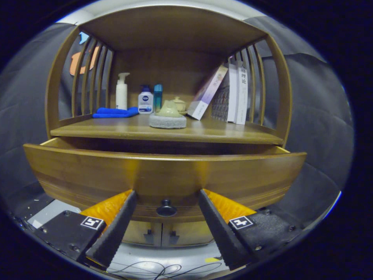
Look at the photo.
What's the z-distance of the folded blue cloth located at (115, 112) from the camera? Tell me briefly.
Answer: Roughly 348 mm.
camera to the white pump bottle located at (121, 92) distance pls
Tell me briefly.
Answer: Somewhere near 390 mm.
How far does the camera sit from the wooden countertop located at (218, 132)? Tell me briefly.
Answer: Looks like 233 mm.
dist the wooden drawer located at (164, 176) to the folded blue cloth located at (115, 112)? Tell me briefly.
Answer: My estimate is 328 mm.
